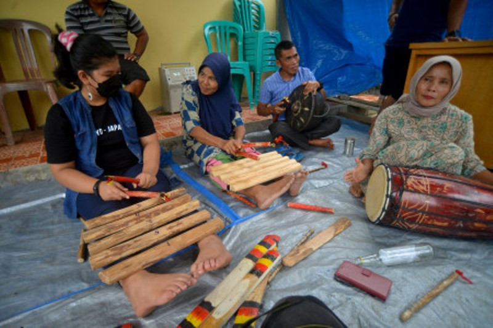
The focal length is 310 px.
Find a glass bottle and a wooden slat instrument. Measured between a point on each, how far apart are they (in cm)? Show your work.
Glass bottle: at (398, 255), depth: about 105.8 cm
Wooden slat instrument: at (146, 234), depth: about 102.4 cm
Difference across the image: about 84.1 cm
Depth difference = 105.8 - 102.4 = 3.4 cm
Straight-line distance = sqrt(difference across the image^2 + depth difference^2) = sqrt(84.1^2 + 3.4^2) = 84.2 cm
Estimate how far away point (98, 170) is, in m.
1.211
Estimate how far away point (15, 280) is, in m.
1.024
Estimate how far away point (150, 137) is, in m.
1.344
